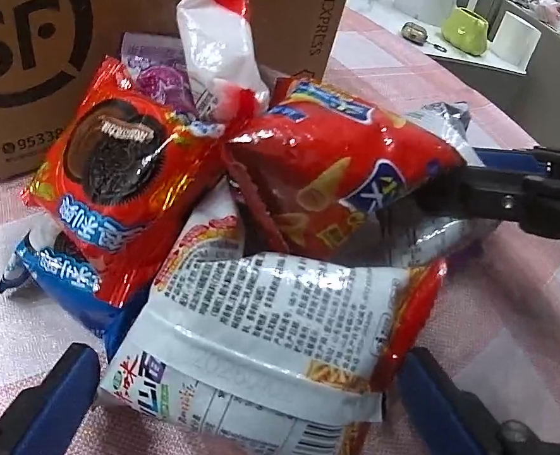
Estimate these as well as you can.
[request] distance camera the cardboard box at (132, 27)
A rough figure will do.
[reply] approximately 178 mm
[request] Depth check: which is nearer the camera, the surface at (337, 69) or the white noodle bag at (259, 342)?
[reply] the white noodle bag at (259, 342)
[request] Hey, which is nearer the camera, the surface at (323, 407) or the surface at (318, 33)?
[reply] the surface at (323, 407)
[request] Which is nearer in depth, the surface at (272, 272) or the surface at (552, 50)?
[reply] the surface at (272, 272)
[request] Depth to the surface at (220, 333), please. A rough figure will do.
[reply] approximately 104 mm
